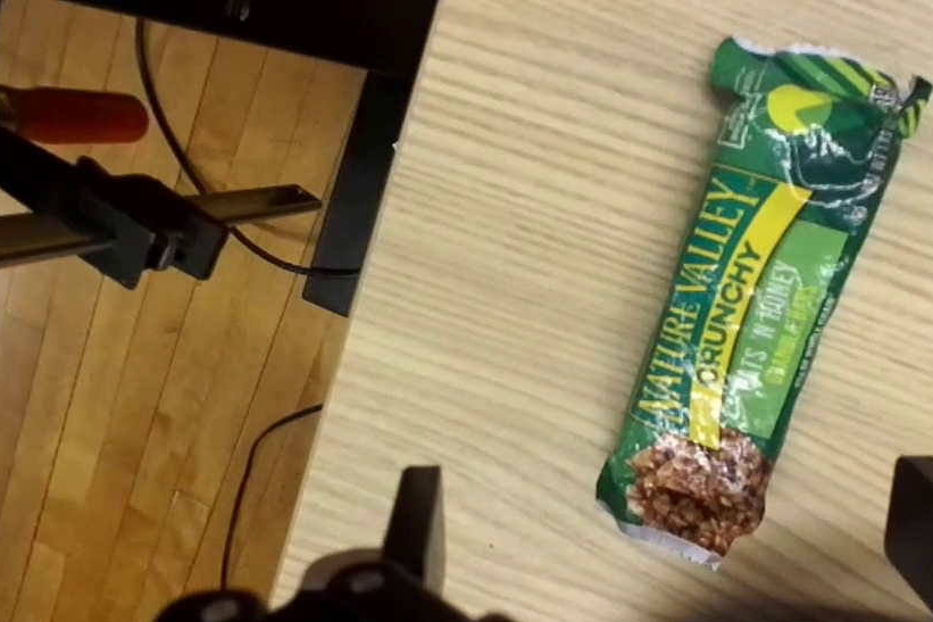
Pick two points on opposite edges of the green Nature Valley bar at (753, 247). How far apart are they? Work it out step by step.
True size ≈ 13.0 cm
Opposite edges: (639, 536), (831, 52)
Size in the image = √((831 - 639)² + (536 - 52)²) = 521 px
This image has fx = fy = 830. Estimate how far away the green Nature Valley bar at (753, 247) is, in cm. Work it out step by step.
Depth = focal length · true size / size in the image = 830 · 13.0 / 521 = 20.7 cm
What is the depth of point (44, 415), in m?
1.138
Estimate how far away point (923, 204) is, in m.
0.211
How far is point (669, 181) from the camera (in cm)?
21.9
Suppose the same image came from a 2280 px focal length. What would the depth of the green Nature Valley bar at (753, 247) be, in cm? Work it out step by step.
Depth = focal length · true size / size in the image = 2280 · 13.0 / 521 = 56.9 cm
